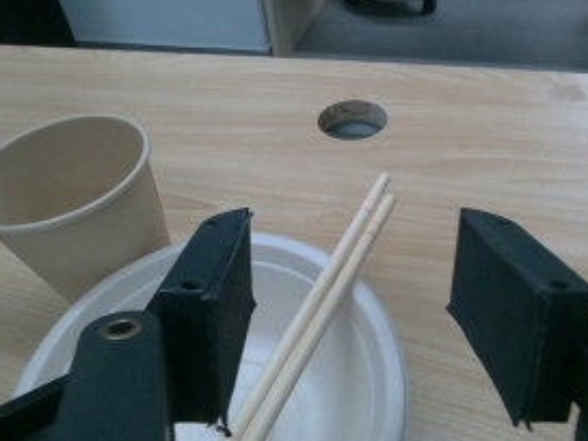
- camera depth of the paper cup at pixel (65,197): 236 millimeters
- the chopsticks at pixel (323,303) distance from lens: 173 millimeters
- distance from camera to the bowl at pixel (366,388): 164 millimeters
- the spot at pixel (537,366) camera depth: 70 millimeters
